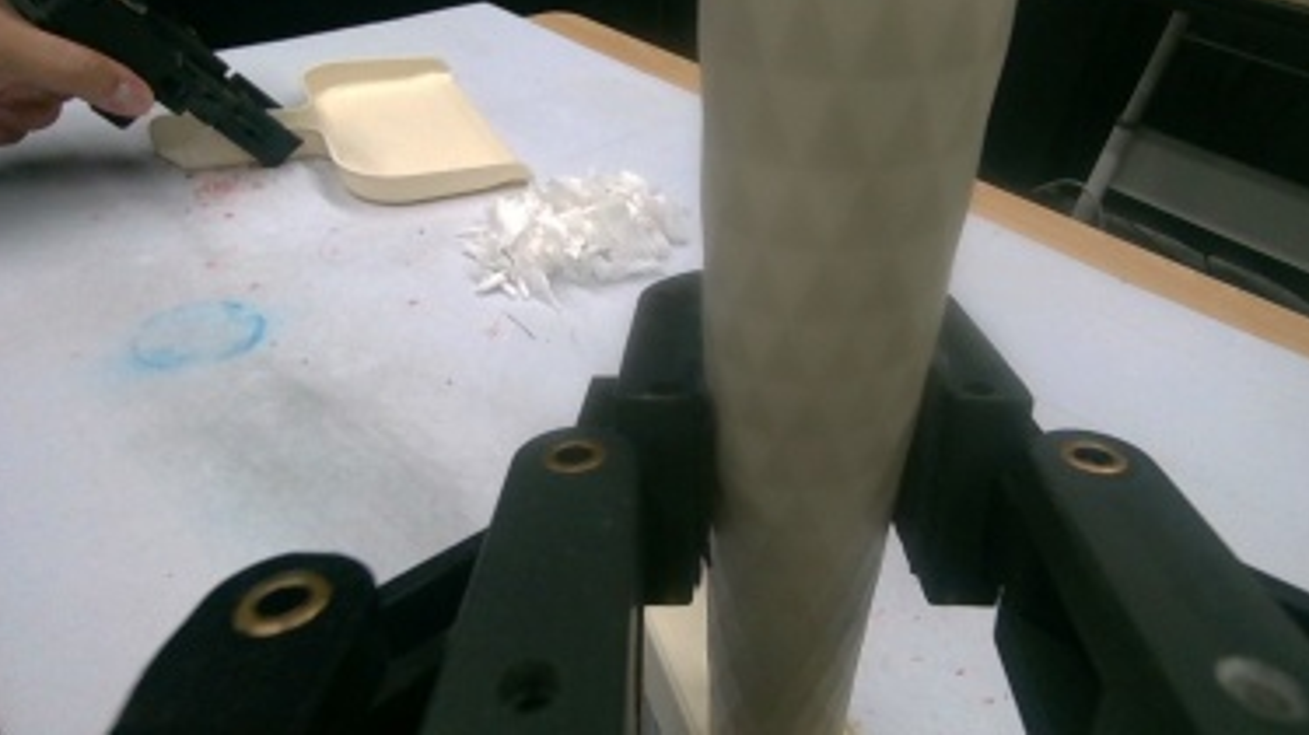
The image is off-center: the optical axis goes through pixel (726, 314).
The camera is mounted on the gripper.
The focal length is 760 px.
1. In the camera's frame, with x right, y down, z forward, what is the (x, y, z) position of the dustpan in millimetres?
(-208, -126, 494)
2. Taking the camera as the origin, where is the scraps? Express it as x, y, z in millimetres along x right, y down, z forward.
(-84, -46, 412)
